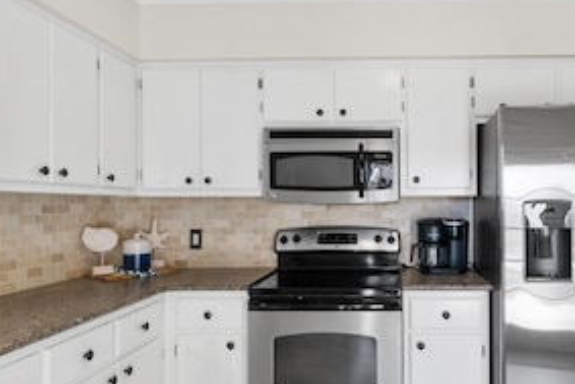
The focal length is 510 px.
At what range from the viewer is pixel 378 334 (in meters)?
2.43

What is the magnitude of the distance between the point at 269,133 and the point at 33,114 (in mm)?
1158

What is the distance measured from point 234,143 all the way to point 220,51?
536mm

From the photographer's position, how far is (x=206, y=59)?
3129mm

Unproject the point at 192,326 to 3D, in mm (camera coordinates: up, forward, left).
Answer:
(-690, 2694, 445)

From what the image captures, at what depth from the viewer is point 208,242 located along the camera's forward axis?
3357mm

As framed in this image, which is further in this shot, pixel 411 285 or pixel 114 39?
pixel 114 39

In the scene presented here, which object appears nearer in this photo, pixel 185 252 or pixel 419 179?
pixel 419 179

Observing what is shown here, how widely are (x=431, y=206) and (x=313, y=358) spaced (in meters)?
1.19

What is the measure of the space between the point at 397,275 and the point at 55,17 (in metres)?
2.04

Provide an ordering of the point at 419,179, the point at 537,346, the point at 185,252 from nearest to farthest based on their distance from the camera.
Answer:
the point at 537,346 < the point at 419,179 < the point at 185,252

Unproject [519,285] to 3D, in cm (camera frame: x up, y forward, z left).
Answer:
(-44, 218, -109)

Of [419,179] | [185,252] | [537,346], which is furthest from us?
[185,252]

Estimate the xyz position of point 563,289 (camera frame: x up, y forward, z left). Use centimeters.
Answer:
(-45, 211, -128)

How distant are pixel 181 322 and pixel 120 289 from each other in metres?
0.33

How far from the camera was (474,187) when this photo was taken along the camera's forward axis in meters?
2.75

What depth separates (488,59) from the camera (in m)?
2.76

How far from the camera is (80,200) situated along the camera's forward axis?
3234 millimetres

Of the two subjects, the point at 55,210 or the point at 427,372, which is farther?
the point at 55,210

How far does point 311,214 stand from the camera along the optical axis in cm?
322

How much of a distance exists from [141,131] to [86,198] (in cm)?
53

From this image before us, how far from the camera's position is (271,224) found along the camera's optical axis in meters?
3.28

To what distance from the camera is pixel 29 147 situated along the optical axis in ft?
7.50
